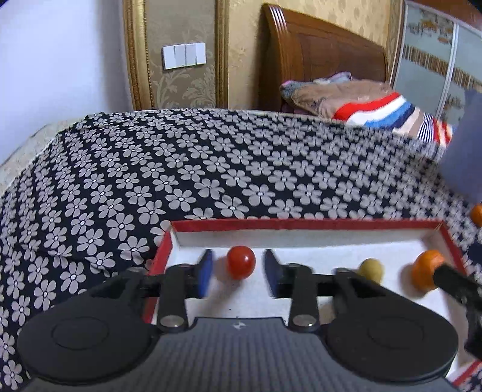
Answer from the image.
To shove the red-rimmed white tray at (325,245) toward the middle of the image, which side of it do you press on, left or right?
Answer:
Right.
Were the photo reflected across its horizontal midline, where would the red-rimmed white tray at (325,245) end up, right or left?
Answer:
Right.
